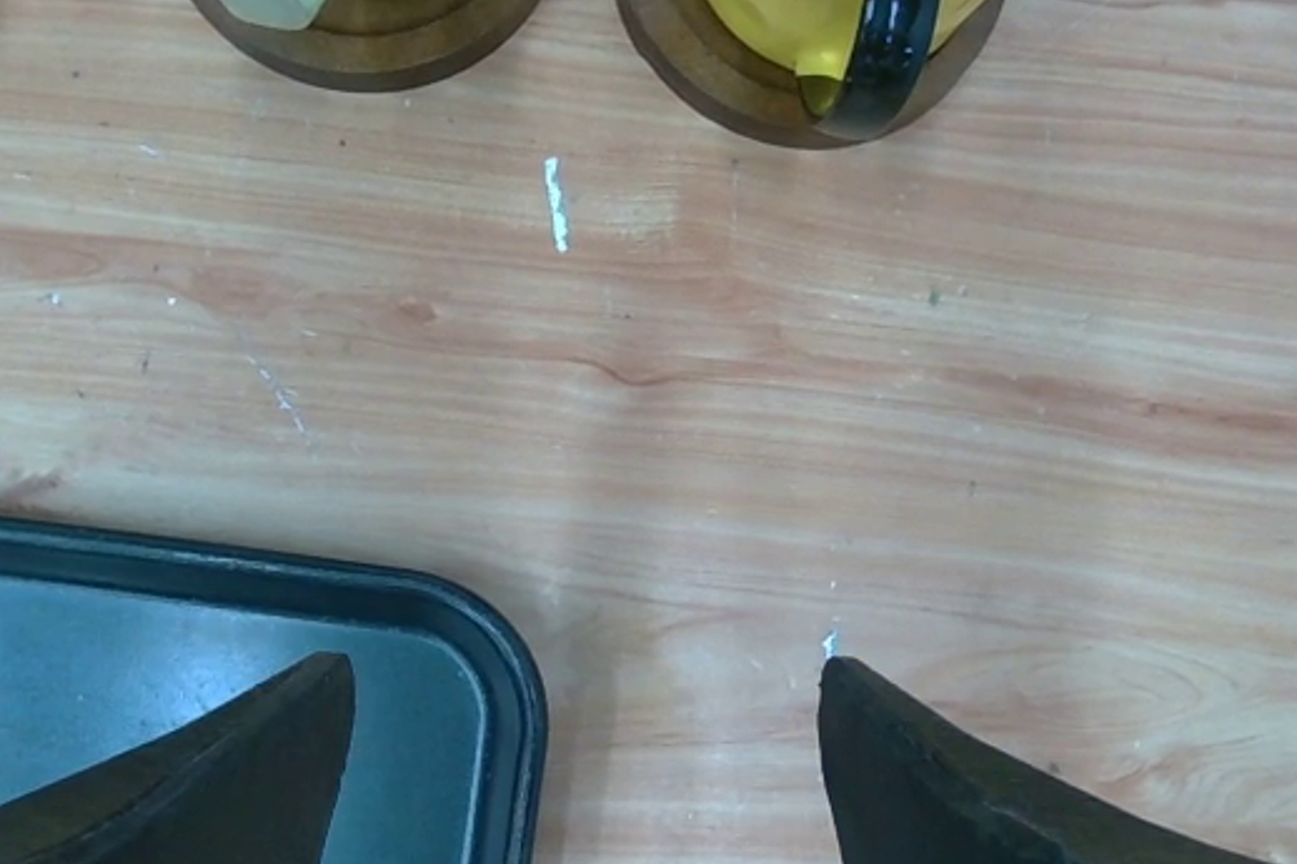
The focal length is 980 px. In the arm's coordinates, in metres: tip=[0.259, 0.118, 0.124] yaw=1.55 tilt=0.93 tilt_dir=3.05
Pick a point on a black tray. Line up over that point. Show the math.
Black tray: at (6, 654)
Going straight down, the gripper lands at: (562, 655)
Error right in the image ≈ -0.141 m
Error up in the image ≈ 0.001 m
Image right, in the arm's axes = (cos(yaw), sin(yaw)) = (cos(1.55), sin(1.55)) = (0.021, 1.000)
Image up, in the arm's axes = (-sin(yaw), cos(yaw)) = (-1.000, 0.021)
Move = error right × image right + error up × image up = -0.141 × (0.021, 1.000) + 0.001 × (-1.000, 0.021) = (-0.004, -0.141) m
New position = tip + move = (0.259, 0.118) + (-0.004, -0.141) = (0.255, -0.023) m
Length of the move = √((-0.004)² + (-0.141)²) = 0.141 m
Lined up before moving (within 0.02 m)? 0.141 ≥ 0.02, so no
